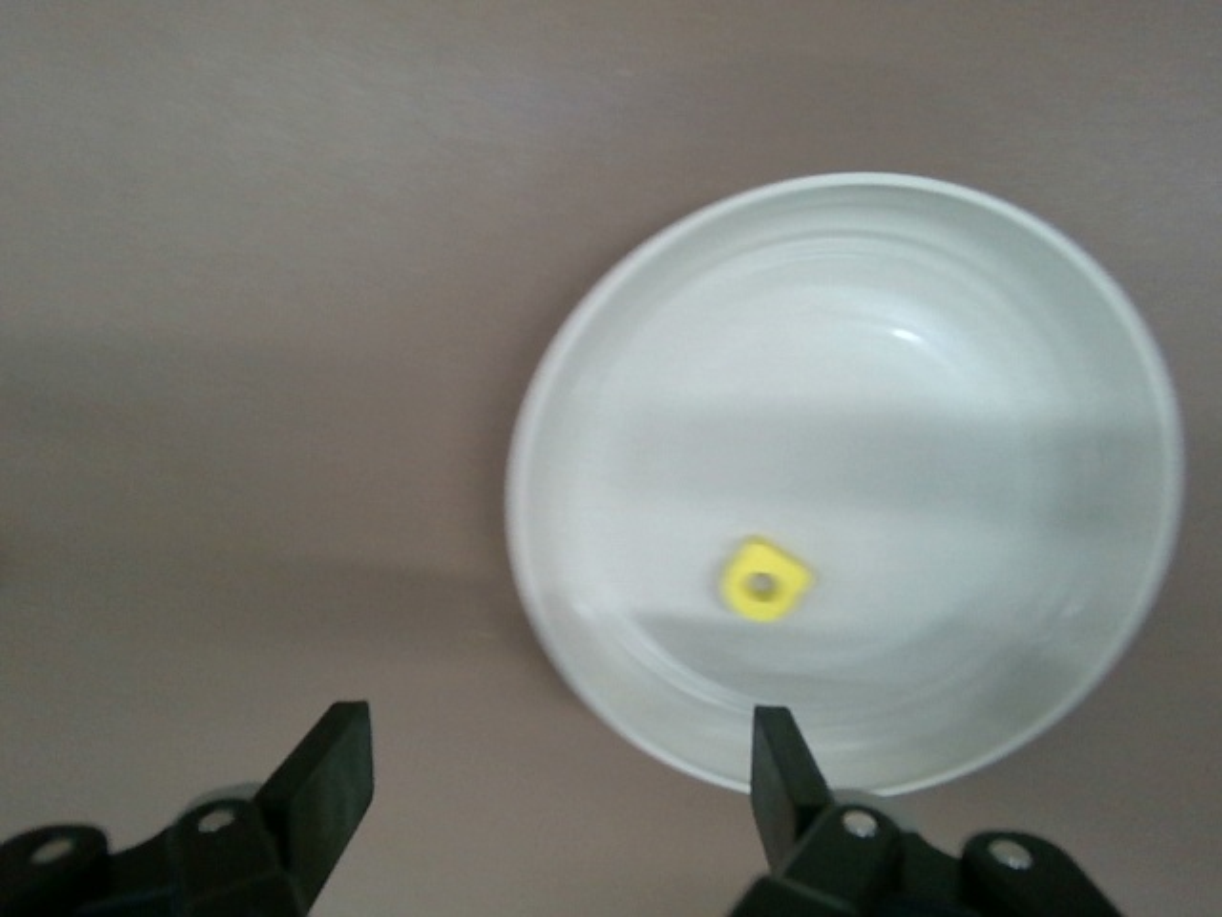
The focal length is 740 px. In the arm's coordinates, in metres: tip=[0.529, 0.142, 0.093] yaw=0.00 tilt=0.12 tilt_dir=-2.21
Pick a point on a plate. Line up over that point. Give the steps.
Plate: at (846, 457)
Going straight down, the gripper lands at: (599, 584)
Offset right in the picture ≈ 0.080 m
Offset up in the picture ≈ 0.043 m
Picture right, in the arm's axes = (cos(yaw), sin(yaw)) = (cos(0.00), sin(0.00)) = (1.000, 0.000)
Picture up, in the arm's axes = (-sin(yaw), cos(yaw)) = (0.000, 1.000)
Move = offset right · picture right + offset up · picture up = 0.080 · (1.000, 0.000) + 0.043 · (0.000, 1.000) = (0.080, 0.043) m
Goal = tip + move = (0.529, 0.142) + (0.080, 0.043) = (0.609, 0.185) m
Distance to move = √(0.080² + 0.043²) = 0.091 m
Lined up before moving (within 0.02 m)? 0.091 ≥ 0.02, so no
